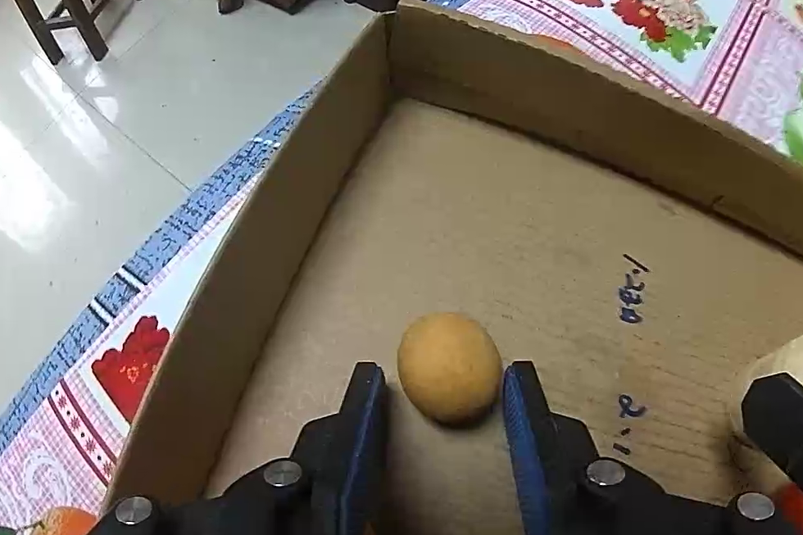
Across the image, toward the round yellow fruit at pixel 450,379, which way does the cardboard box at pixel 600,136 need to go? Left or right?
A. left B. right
A.
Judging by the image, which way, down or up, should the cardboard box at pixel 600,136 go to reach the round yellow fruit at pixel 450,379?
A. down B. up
A.
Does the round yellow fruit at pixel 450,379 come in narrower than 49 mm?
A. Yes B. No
A.
